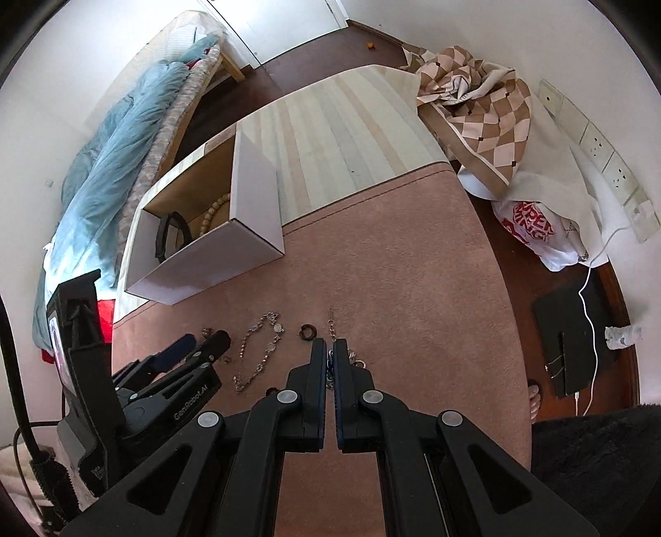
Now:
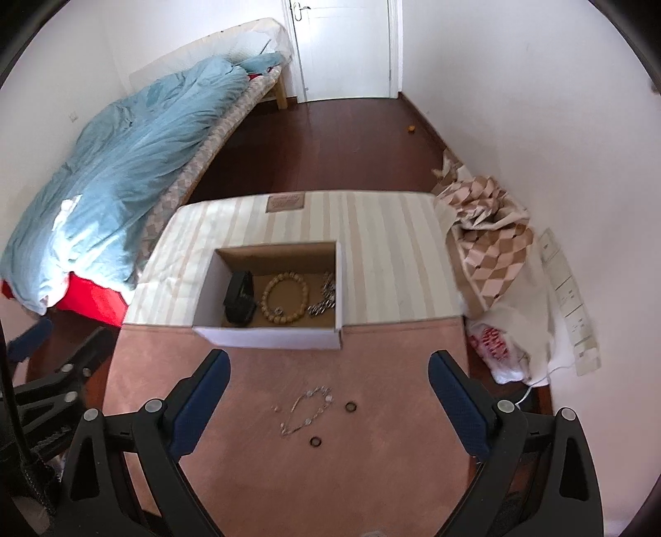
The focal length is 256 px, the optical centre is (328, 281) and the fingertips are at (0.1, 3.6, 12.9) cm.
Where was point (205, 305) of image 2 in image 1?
[139, 264]
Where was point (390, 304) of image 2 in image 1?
[339, 178]
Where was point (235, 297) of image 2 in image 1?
[161, 243]
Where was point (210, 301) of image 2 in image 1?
[144, 260]
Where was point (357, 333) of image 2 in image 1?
[301, 228]
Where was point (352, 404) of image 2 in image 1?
[309, 327]
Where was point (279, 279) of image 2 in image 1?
[215, 208]
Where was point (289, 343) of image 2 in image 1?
[211, 264]
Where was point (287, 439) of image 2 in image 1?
[243, 397]
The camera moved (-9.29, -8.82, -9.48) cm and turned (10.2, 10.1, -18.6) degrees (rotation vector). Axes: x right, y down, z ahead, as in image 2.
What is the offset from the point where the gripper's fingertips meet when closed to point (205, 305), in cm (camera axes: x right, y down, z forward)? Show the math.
In image 1: (139, 264)
Lens distortion: too large to triangulate
Depth by eye ~ 30.5 cm
Right of the camera ~ -16.0 cm
Down from the camera ~ 3.2 cm
From the fingertips = (right, down, depth) - fingertips = (-16.0, 3.2, 30.5) - (0.1, 3.6, 12.9) = (-16.1, -0.4, 17.6) cm
Would the fingertips close on that exact spot? no
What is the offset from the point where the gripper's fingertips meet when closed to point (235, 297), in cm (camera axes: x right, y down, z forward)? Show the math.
In image 1: (161, 243)
Lens distortion: too large to triangulate
Depth by eye ~ 31.2 cm
Right of the camera ~ -11.9 cm
Down from the camera ~ 2.1 cm
From the fingertips = (right, down, depth) - fingertips = (-11.9, 2.1, 31.2) - (0.1, 3.6, 12.9) = (-12.0, -1.5, 18.3) cm
Would the fingertips close on that exact spot? no
